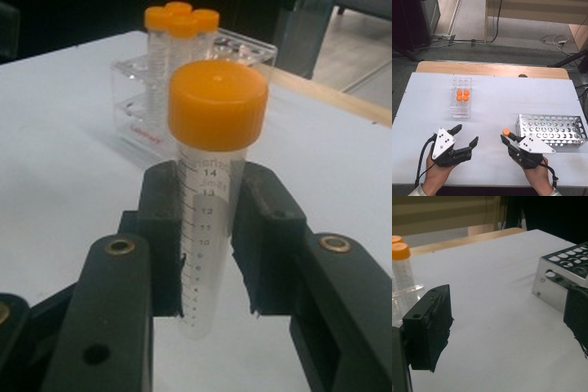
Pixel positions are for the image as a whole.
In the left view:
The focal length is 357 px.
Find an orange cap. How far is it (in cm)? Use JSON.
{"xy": [219, 106], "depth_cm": 6.1}
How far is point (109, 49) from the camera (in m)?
0.52
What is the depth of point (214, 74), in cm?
6.7
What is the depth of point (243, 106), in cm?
6.2
